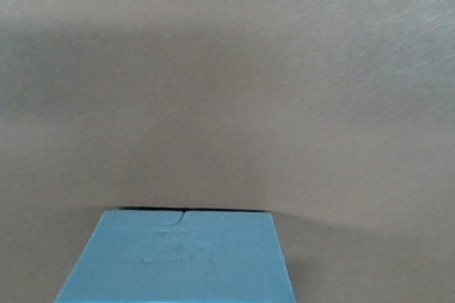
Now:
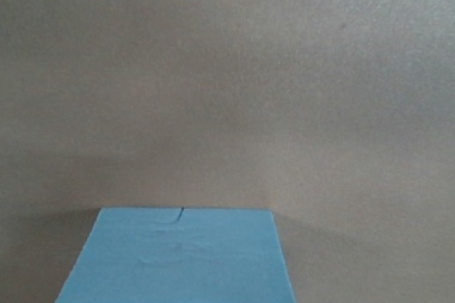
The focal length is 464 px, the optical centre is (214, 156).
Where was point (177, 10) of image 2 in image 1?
out of view
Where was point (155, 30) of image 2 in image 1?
out of view
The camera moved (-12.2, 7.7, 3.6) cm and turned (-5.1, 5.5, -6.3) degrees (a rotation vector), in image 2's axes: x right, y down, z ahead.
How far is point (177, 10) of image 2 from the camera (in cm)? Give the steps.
Match in image 1: out of view, so can't triangulate
Depth by eye ≈ 14.3 cm
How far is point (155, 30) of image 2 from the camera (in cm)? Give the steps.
Match in image 1: out of view, so can't triangulate
Depth by eye ≈ 14.4 cm
